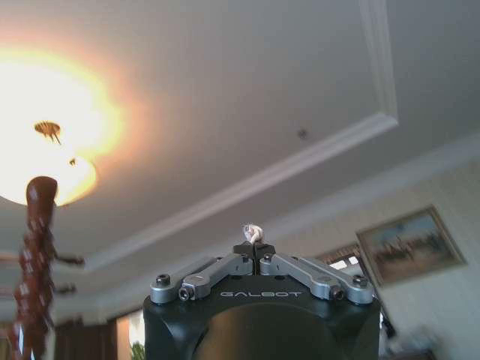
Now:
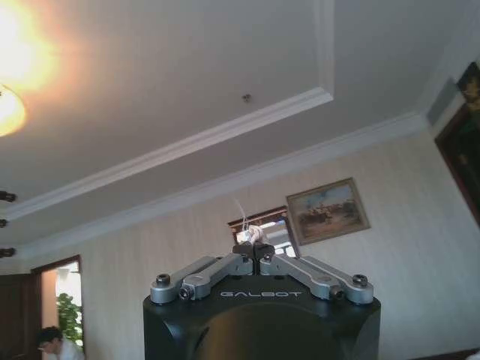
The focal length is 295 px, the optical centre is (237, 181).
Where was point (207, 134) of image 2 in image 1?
[264, 175]
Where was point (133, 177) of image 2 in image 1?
[195, 224]
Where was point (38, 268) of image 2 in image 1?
[114, 319]
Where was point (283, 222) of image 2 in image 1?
[356, 261]
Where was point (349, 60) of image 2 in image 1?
[411, 79]
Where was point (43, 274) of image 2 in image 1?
[118, 325]
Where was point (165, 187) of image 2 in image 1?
[226, 232]
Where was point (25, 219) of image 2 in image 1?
[100, 270]
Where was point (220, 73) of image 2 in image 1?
[272, 113]
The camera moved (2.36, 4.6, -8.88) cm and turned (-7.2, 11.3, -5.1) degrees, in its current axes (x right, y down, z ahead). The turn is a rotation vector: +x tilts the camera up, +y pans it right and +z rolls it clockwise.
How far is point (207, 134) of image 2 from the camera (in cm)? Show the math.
Same point in image 1: (264, 175)
Lens distortion: small
With the camera's turn undone = (264, 175) rotated by (7.2, -11.3, 5.1) degrees = (208, 137)
Disparity in y = 137 - 134 = 3 px, too small to triangulate
Depth ≈ 294.8 cm
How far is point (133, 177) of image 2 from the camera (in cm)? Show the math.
Same point in image 1: (195, 224)
Lens distortion: small
With the camera's turn undone = (195, 224) rotated by (7.2, -11.3, 5.1) degrees = (132, 181)
Disparity in y = 181 - 177 = 4 px, too small to triangulate
Depth ≈ 322.2 cm
